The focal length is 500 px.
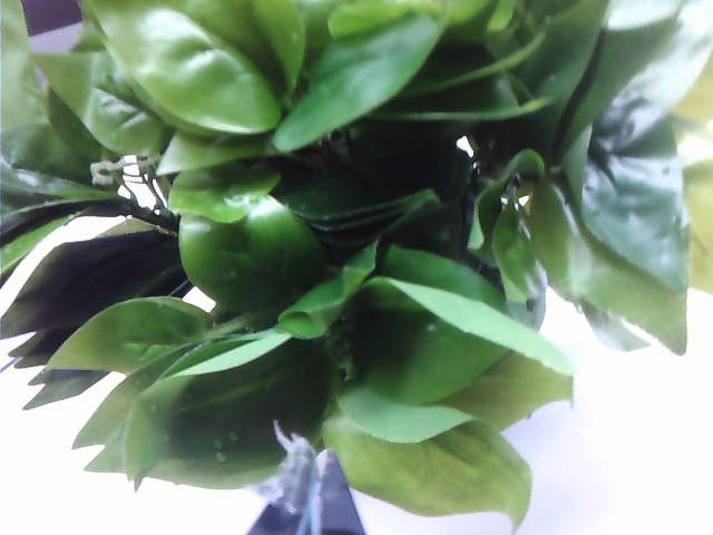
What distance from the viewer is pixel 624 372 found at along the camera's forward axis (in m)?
0.355

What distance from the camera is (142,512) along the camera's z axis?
1.117 feet

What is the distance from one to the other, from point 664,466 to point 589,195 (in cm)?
25.6

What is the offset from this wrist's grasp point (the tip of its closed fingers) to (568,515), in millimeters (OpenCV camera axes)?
(136, 116, 223)

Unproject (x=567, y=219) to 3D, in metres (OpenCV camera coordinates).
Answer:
(0.065, -0.016, 0.162)

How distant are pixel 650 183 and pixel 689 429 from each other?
0.848ft

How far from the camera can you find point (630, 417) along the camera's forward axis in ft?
1.122

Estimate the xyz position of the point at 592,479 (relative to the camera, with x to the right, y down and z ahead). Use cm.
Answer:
(14.5, 13.6, 32.7)

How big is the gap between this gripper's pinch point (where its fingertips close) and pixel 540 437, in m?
0.286

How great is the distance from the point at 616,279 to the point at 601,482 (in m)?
0.226

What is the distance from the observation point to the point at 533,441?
340mm

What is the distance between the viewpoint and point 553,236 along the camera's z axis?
16.5cm

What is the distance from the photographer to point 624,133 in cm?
15.7

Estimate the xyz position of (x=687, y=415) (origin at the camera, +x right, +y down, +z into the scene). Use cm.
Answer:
(21.5, 9.8, 34.0)

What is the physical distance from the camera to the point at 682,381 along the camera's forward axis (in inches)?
13.75

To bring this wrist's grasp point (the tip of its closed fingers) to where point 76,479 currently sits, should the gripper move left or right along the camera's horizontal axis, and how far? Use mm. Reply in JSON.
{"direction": "left", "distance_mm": 192}

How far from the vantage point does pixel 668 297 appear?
0.153 metres

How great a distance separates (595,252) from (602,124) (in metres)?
0.040

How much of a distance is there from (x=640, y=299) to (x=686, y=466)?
24.0 centimetres

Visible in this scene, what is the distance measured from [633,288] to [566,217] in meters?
0.029

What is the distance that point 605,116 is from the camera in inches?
6.23
